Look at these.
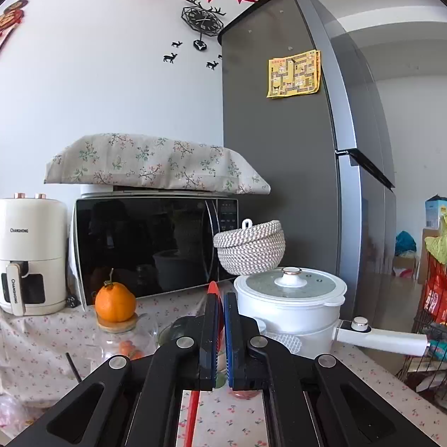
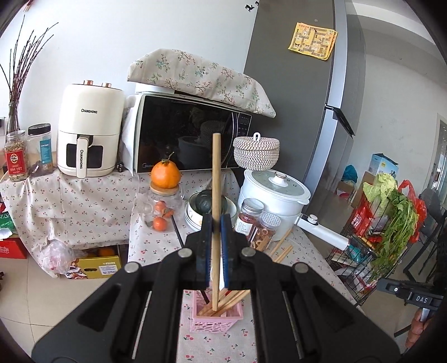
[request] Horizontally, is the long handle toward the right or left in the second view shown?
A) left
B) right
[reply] A)
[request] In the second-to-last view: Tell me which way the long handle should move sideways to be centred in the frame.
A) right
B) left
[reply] B)
